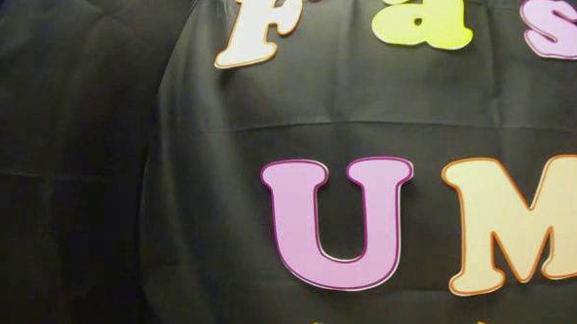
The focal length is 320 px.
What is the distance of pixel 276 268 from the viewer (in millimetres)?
587

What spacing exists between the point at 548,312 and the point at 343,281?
0.430 metres

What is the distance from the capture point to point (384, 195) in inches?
20.70

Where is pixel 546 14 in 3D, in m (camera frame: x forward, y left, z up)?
(0.475, -0.550, 0.438)

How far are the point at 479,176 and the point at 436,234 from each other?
14.6 cm

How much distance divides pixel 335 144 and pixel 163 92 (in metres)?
0.491

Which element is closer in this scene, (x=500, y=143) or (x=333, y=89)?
(x=500, y=143)

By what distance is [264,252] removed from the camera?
599 millimetres

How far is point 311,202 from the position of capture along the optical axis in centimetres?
57.2

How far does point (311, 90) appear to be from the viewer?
2.011ft

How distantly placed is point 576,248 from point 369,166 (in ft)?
1.492

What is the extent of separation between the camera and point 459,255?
0.467 metres

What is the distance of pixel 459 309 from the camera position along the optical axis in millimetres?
453

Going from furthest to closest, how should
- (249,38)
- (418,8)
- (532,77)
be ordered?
1. (249,38)
2. (418,8)
3. (532,77)

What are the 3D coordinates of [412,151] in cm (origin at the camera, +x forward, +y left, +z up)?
(52.6, -22.0, 2.4)

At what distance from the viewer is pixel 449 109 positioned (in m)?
0.516

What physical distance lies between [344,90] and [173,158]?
421 millimetres

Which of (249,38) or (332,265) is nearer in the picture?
(332,265)

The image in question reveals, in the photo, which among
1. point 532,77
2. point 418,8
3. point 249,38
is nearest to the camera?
point 532,77

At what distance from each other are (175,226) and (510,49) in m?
0.857

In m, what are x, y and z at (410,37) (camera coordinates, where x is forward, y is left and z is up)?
(0.568, -0.229, 0.302)

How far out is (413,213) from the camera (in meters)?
0.509

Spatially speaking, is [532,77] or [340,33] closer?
[532,77]
